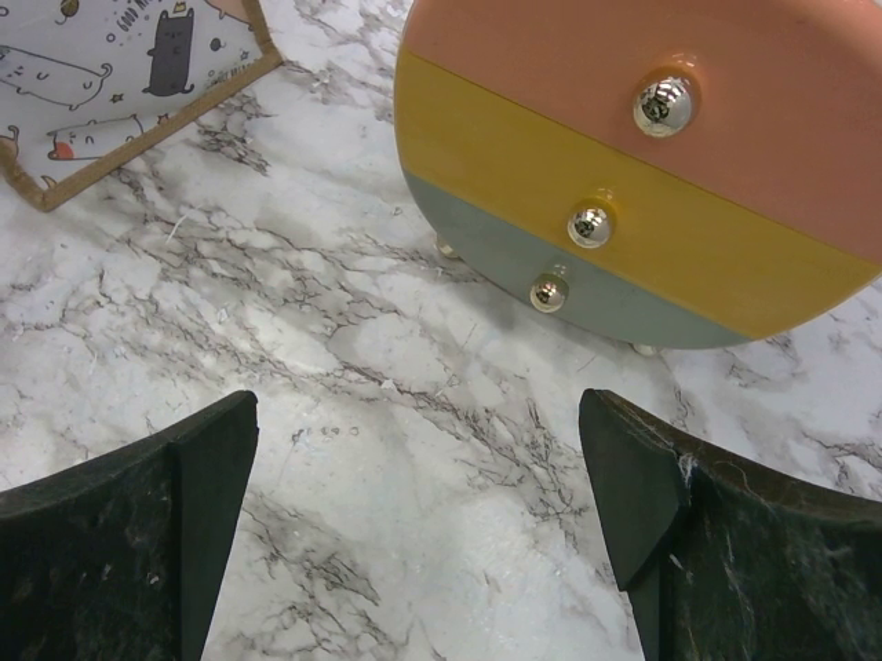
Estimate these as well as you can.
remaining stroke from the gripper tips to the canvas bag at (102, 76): 27.7 centimeters.
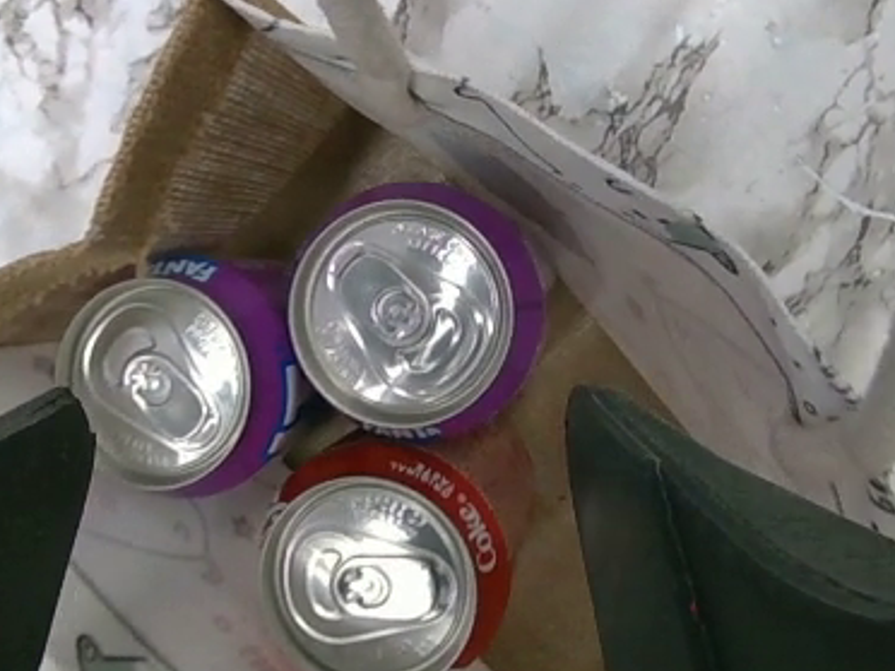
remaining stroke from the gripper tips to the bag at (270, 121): 11.9 centimeters.
